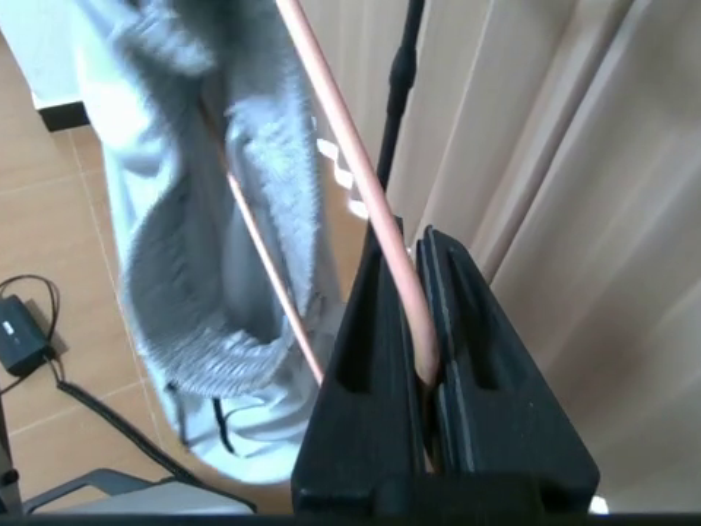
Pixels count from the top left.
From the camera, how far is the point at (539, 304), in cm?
Close to 83.1 centimetres.
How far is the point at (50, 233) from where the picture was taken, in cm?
I'd say 139.4 centimetres.
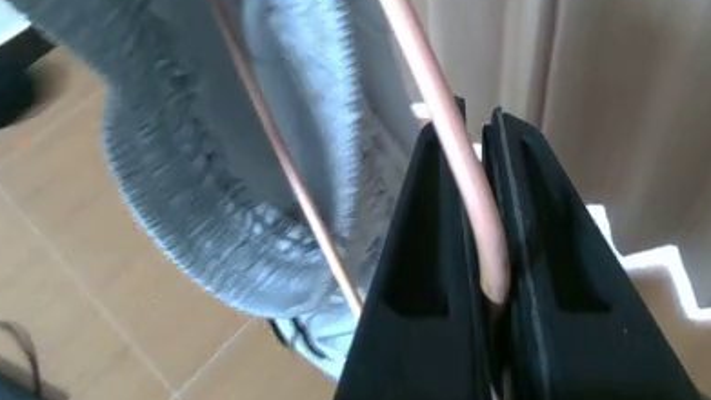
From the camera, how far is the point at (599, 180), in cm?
Close to 92.6 centimetres.
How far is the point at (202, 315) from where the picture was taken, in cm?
I'd say 123.0 centimetres.
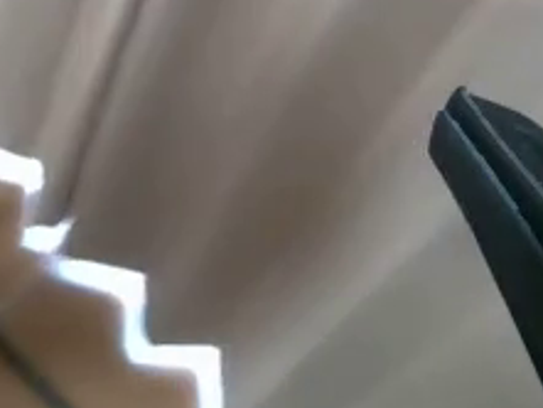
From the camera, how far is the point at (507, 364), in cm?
Close to 81.5 centimetres.
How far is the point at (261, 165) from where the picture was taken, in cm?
I'd say 81.5 centimetres.
